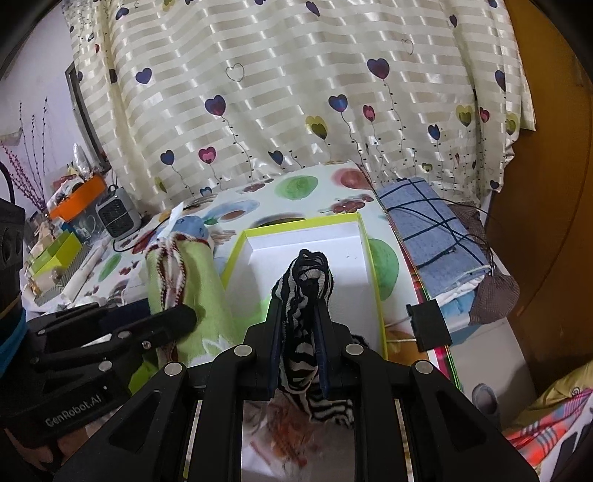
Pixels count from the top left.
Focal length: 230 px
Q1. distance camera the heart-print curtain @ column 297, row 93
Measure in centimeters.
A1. roughly 48.8 centimetres

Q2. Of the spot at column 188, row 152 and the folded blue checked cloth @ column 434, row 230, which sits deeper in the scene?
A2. the spot at column 188, row 152

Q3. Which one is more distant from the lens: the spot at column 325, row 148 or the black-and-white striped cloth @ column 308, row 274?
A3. the spot at column 325, row 148

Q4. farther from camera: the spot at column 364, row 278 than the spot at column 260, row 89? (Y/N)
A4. N

